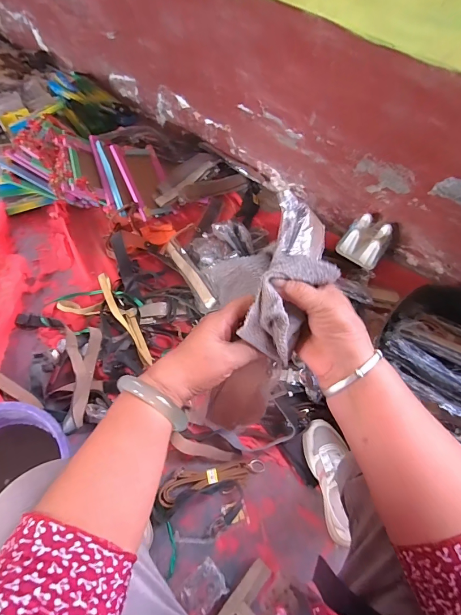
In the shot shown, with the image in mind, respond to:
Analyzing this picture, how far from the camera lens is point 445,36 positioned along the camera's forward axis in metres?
0.656

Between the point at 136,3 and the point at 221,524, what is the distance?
137.6 centimetres

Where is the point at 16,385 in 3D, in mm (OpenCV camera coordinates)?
(-506, 184, 815)

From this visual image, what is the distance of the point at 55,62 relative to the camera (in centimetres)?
138.3

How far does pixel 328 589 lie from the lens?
425mm

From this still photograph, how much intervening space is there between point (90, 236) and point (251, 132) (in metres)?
0.594

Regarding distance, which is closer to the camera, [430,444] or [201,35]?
[430,444]

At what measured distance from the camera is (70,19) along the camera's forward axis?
47.48 inches

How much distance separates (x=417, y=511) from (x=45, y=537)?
0.287m

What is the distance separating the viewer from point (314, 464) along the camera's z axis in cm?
77.2

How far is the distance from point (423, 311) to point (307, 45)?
2.252 feet

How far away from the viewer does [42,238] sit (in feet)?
3.460

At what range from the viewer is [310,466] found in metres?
0.775

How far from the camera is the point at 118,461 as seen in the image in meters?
0.274

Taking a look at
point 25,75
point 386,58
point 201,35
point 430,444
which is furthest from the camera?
point 25,75

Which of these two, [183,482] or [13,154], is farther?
[13,154]

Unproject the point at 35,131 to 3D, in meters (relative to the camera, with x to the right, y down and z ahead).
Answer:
(-0.578, -0.521, 1.021)

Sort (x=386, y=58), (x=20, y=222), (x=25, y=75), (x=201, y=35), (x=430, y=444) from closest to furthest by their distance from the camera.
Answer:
(x=430, y=444) < (x=386, y=58) < (x=201, y=35) < (x=20, y=222) < (x=25, y=75)

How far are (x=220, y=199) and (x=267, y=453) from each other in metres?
0.787

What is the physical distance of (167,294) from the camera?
941 mm

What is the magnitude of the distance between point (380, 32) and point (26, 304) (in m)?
1.046

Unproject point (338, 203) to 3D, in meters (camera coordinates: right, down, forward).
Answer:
(0.336, -0.324, 1.073)
